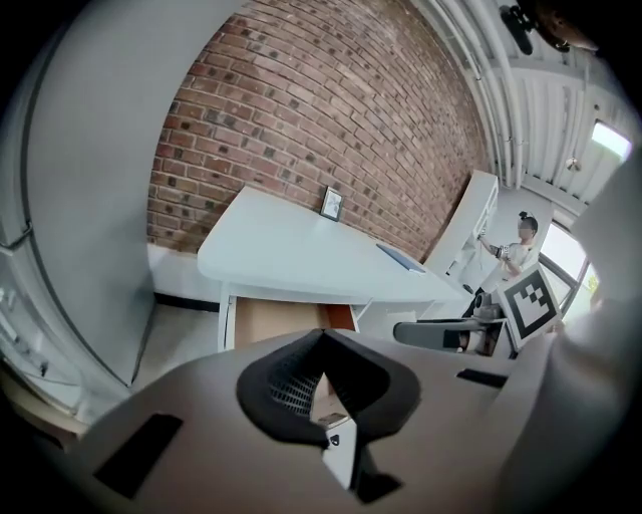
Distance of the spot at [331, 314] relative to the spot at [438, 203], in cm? 143.4 centimeters
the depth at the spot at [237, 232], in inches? 7.7 inches
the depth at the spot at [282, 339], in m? 0.091 meters
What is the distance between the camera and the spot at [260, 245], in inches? 7.8 inches
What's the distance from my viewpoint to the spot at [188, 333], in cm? 62.5 centimeters
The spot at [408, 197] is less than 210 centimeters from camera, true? Yes
